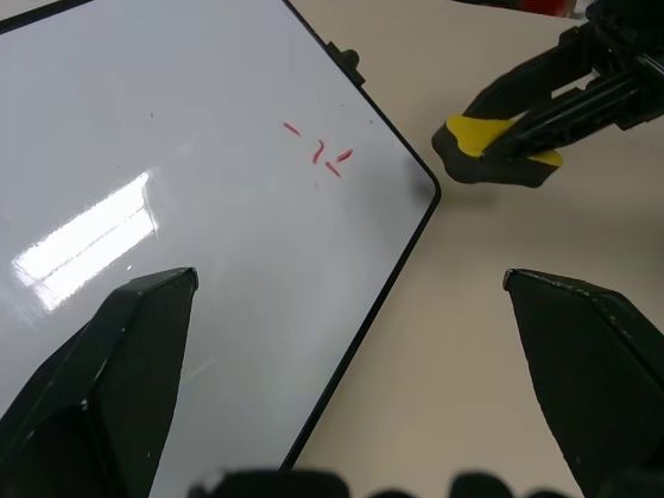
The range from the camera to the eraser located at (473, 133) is 24 centimeters.
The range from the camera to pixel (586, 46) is 23 centimeters.
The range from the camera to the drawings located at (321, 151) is 26 centimeters.
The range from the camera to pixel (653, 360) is 7 centimeters.
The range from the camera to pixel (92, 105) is 18 centimeters.
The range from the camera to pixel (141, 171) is 19 centimeters.
